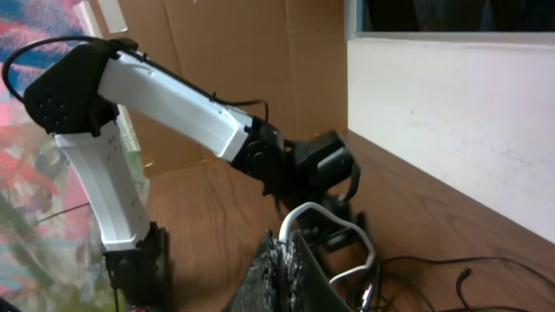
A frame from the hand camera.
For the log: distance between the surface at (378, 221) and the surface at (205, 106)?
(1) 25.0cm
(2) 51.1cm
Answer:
(2)
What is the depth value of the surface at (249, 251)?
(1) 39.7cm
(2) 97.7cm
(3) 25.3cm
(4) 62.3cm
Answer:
(4)
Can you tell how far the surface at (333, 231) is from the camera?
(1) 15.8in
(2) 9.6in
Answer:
(1)
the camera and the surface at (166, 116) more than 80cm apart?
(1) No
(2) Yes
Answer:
(1)
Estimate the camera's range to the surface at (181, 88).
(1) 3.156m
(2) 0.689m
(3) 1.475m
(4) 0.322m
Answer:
(4)
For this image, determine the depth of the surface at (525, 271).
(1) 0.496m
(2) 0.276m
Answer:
(1)
